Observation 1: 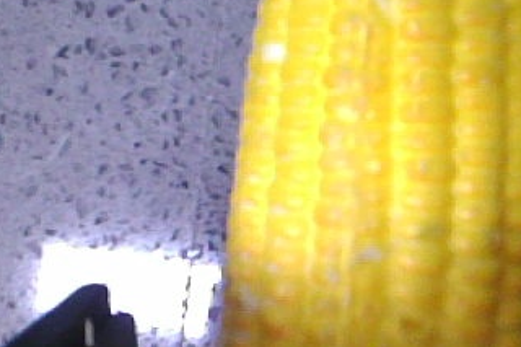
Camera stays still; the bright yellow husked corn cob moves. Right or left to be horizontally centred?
left
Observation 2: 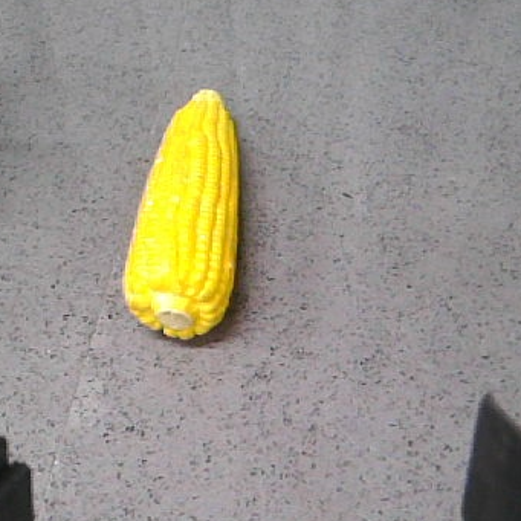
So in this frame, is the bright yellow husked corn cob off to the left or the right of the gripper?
left
